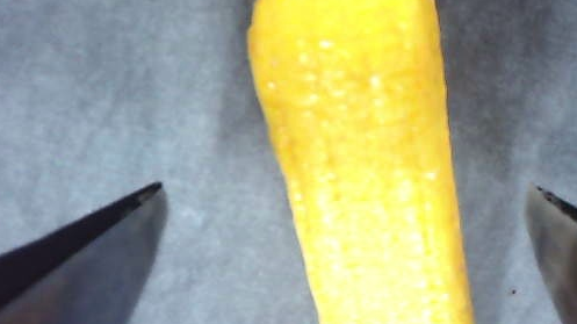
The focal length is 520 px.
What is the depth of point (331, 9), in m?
0.101
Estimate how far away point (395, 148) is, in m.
0.107
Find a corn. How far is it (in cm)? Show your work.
Pixel: (365, 168)
Endpoints: (280, 166), (449, 146)
Span in pixels = sqrt((449 - 280)**2 + (166 - 146)**2) = 170 px
Real span ~ 3.8 cm
Depth = focal length * real span / span in pixels = 520 * 3.8 / 170 = 11.6 cm
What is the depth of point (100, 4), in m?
0.144
